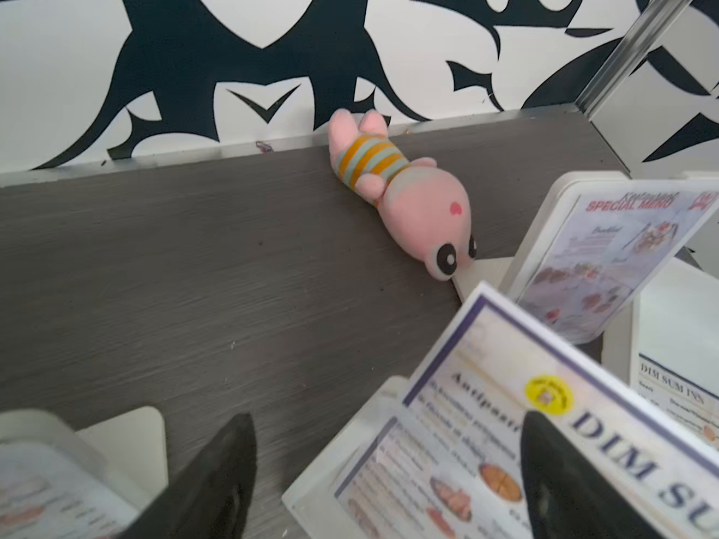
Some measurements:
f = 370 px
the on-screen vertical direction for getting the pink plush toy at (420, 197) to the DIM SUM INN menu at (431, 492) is down
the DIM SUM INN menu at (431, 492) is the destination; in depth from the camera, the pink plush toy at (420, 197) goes closer
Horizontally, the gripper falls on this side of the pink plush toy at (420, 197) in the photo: left
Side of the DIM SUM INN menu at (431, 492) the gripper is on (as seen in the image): left
